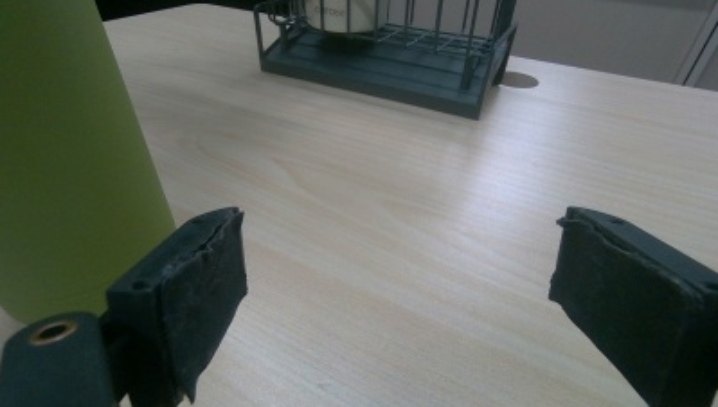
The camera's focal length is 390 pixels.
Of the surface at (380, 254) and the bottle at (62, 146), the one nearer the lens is the bottle at (62, 146).
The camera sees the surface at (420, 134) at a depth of 30.2 cm.
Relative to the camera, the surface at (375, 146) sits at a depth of 28.5 cm.
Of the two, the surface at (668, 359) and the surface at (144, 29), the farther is the surface at (144, 29).
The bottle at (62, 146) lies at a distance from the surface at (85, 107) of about 1.4 cm.
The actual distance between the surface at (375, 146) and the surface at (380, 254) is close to 10.9 cm.
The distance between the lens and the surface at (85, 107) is 12.3 cm.
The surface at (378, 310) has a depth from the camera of 17.3 cm.
